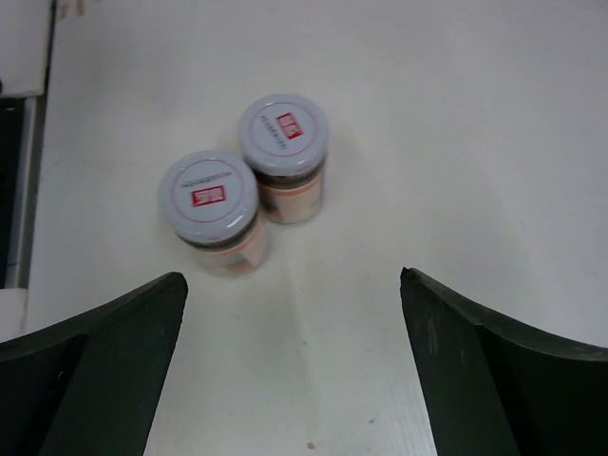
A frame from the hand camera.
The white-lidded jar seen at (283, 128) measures 5.1 cm across.
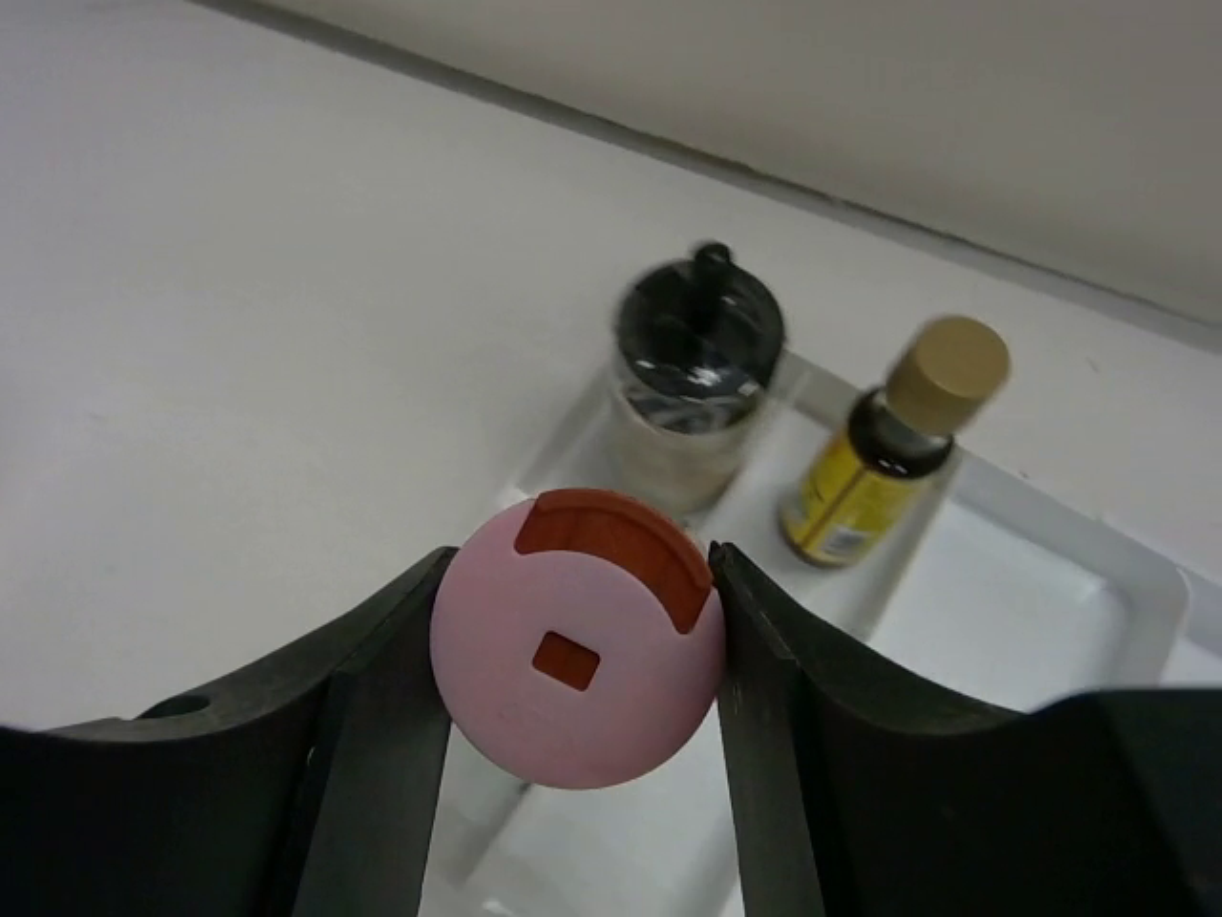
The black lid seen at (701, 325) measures 5.8 cm across.
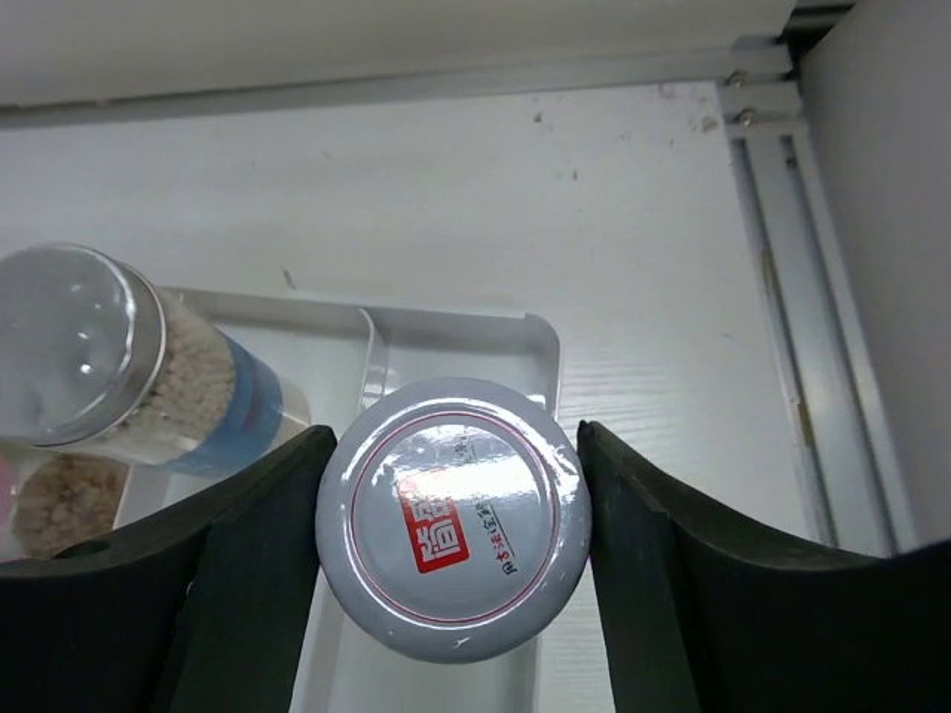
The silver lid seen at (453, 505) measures 5.6 cm across.
